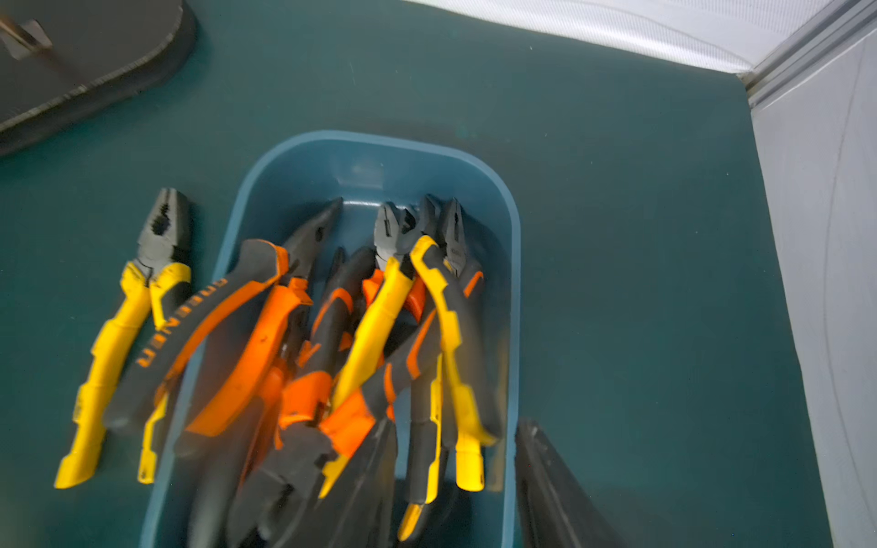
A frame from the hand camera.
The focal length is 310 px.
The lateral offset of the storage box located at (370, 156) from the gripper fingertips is 5.4 centimetres left.
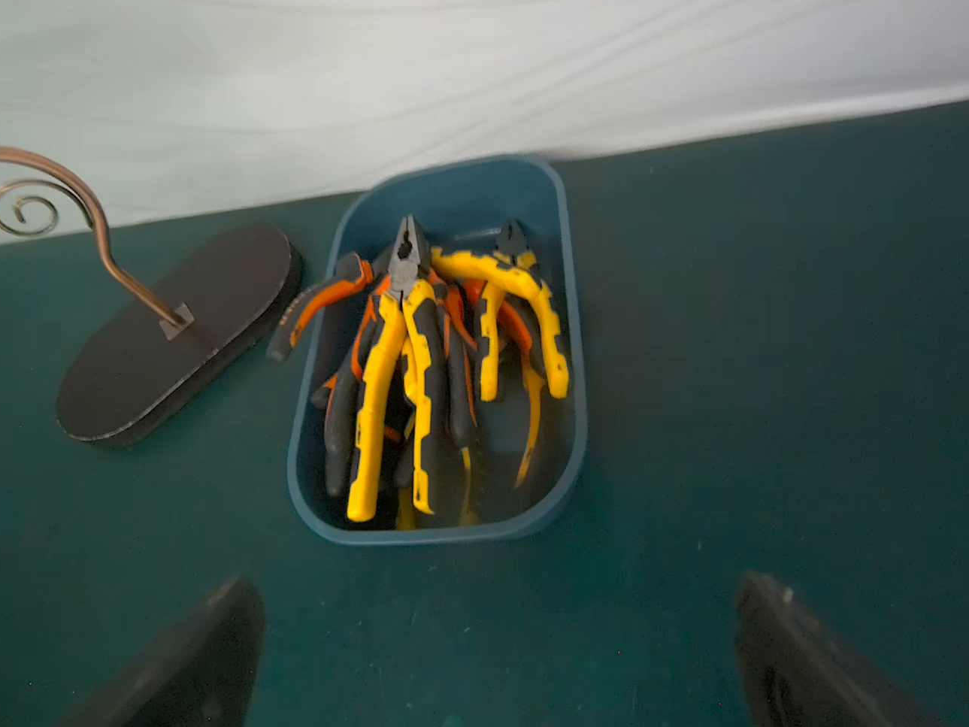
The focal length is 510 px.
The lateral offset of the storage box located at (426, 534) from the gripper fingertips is 2.9 centimetres left.
